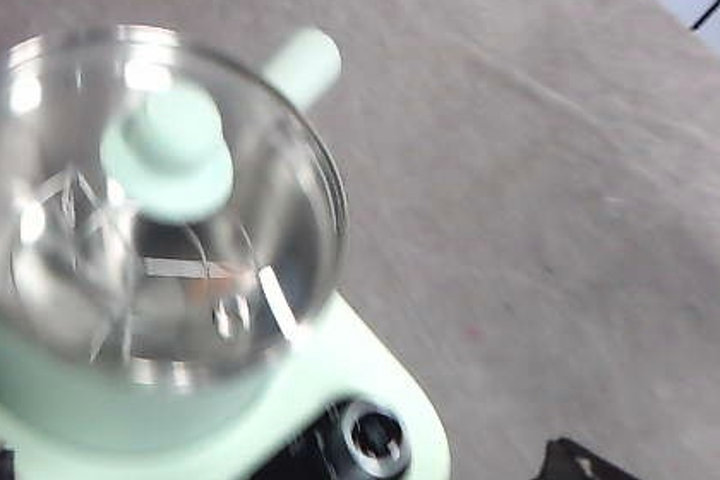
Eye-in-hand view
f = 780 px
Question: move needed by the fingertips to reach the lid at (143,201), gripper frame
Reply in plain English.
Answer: The move is 5.0 cm left, 0.1 cm up and 16.3 cm forward.

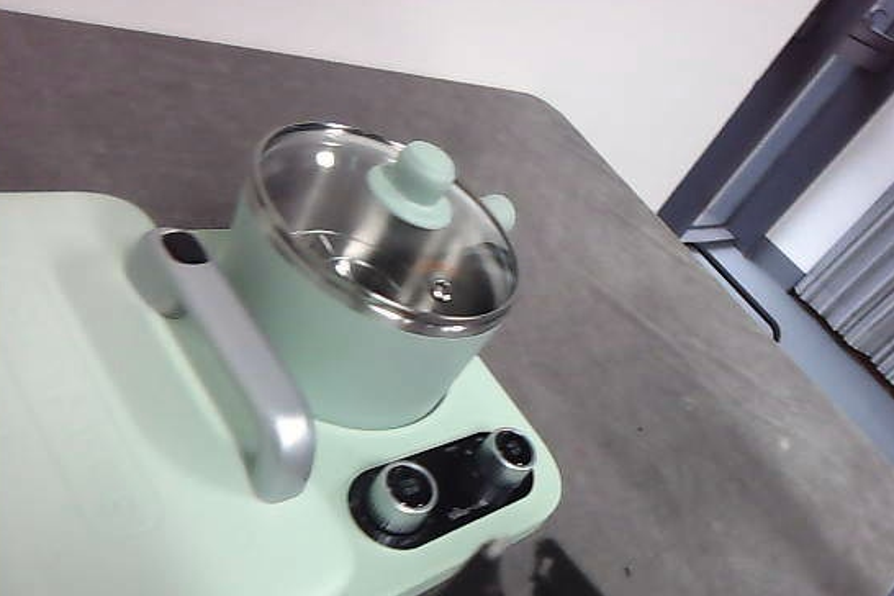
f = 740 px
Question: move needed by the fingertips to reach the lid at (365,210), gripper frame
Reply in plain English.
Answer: The move is 8.6 cm left, 1.8 cm up and 31.9 cm forward.

